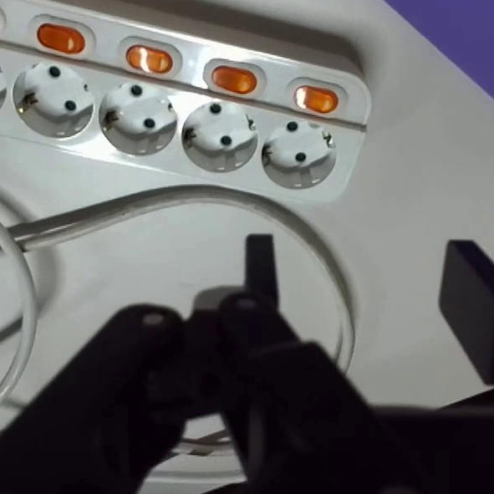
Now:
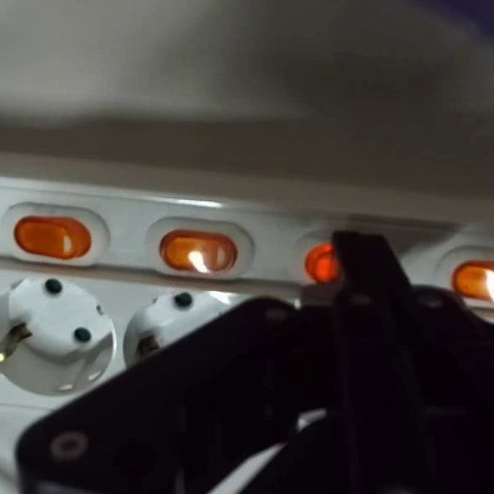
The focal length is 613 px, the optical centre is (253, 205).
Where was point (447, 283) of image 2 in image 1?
[290, 97]
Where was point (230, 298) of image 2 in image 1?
[165, 92]
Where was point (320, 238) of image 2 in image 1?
[222, 61]
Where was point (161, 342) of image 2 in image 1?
[121, 116]
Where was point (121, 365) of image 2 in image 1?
[97, 127]
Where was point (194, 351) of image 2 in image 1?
on the gripper
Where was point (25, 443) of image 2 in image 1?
on the gripper
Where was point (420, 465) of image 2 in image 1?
on the gripper
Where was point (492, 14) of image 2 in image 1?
out of view
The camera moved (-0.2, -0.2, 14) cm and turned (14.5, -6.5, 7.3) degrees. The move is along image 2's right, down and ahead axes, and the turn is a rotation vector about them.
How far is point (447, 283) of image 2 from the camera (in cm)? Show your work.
Match in image 1: (290, 97)
Lens distortion: small
Corrected for the turn = (290, 97) rotated by (-14.5, 6.5, -7.3) degrees = (356, 244)
Disparity in x = 356 - 447 = -91 px
Pixels from centre = 356 - 253 = 103 px
Depth = (focal length × move right - pixels from centre × move ahead) / disparity = (613 × (-0.2) - 103 × 14) / (-91) = (-122.6 - 1442) / (-91) = -1564.6 / (-91) = 17.2 cm
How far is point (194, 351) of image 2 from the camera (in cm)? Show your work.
Match in image 1: it moves with the camera, so can't triangulate
Estimated depth ≈ 10.8 cm
